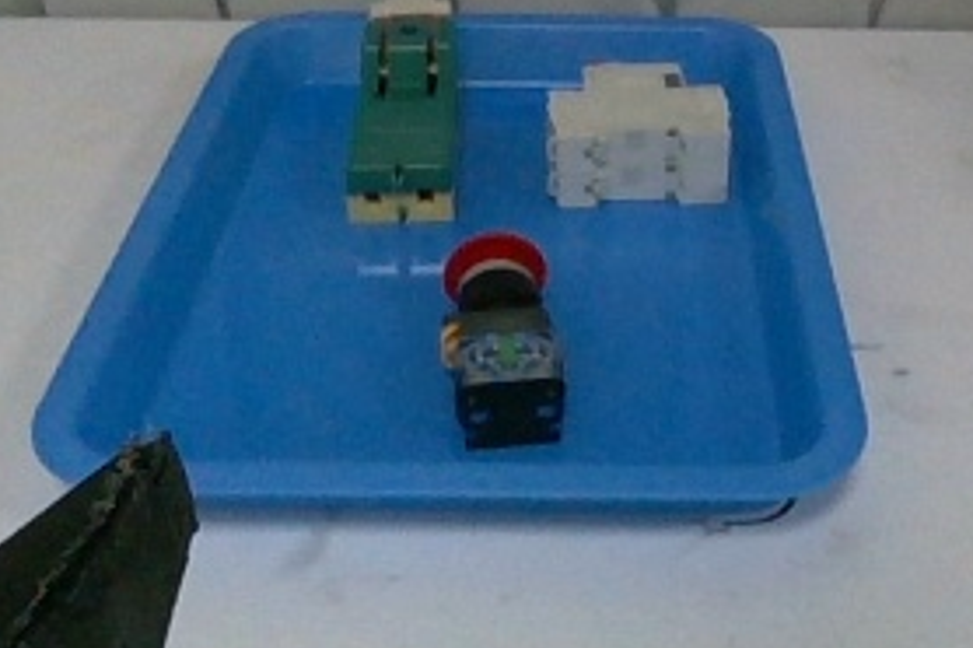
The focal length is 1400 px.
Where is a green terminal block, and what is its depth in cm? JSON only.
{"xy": [404, 141], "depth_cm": 58.9}
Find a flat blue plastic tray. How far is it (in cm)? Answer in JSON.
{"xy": [260, 320], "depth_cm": 53.3}
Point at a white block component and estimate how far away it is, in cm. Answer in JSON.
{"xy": [642, 141], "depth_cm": 59.9}
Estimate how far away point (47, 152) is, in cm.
63.9
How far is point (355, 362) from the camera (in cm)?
51.2
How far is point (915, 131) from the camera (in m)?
0.665
